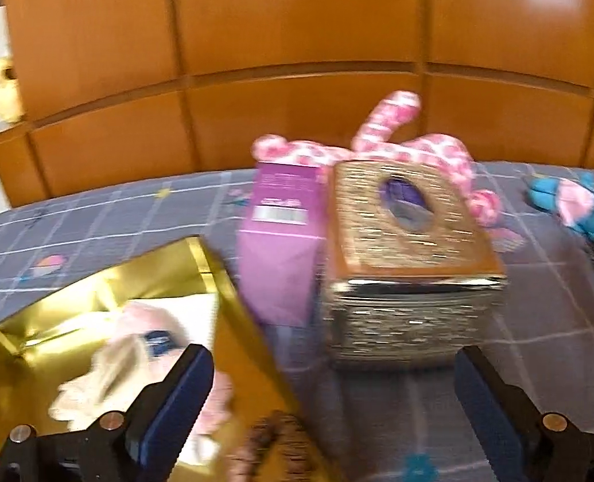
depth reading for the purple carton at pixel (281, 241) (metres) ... 0.251
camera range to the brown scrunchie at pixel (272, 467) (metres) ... 0.202
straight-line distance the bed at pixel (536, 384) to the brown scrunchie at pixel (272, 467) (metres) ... 0.218
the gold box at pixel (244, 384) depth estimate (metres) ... 0.257
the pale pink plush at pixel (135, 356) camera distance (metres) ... 0.224
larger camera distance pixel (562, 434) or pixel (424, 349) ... pixel (424, 349)
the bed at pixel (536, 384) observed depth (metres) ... 0.223
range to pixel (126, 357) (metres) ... 0.220
